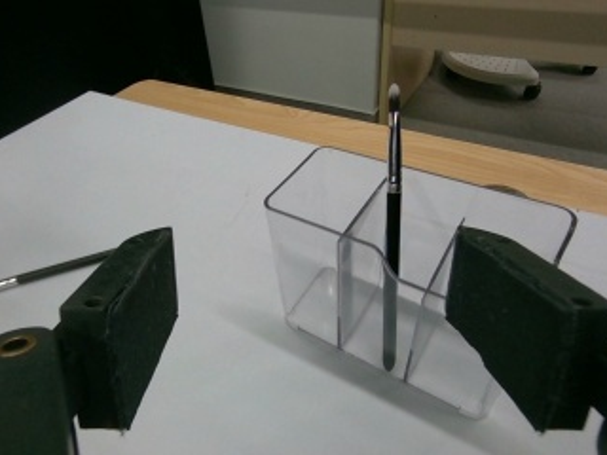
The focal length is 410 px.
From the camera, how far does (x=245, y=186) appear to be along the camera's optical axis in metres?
0.38

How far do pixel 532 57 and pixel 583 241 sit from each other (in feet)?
3.77

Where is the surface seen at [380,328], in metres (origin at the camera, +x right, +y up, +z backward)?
(0.039, -0.052, -0.213)

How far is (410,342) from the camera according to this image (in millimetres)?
206

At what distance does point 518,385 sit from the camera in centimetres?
8.1

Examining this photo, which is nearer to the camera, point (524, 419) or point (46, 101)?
point (524, 419)

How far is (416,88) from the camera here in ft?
5.89

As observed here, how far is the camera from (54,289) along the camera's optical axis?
303 mm

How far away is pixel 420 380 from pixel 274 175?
0.23 meters

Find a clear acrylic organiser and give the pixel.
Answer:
(406, 285)

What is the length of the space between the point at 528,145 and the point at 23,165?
1504 mm

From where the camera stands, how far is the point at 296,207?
0.23m

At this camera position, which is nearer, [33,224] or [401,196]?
[401,196]

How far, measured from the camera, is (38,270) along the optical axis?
310 millimetres

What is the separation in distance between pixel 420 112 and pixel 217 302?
1.57 meters

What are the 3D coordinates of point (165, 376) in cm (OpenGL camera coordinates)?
(-8.4, -9.1, -24.6)

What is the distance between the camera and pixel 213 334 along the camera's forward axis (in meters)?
0.27

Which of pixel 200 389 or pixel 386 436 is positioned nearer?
pixel 386 436
